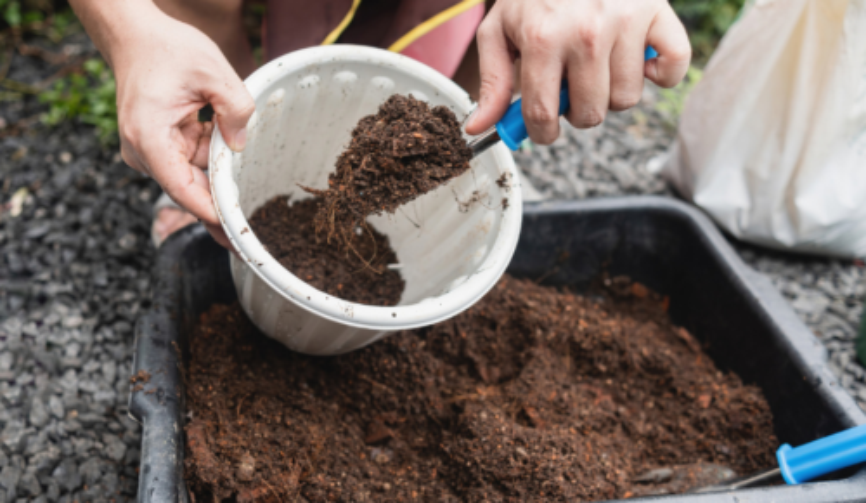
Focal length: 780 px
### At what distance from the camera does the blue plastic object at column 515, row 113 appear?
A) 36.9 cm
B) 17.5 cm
A) 36.9 cm

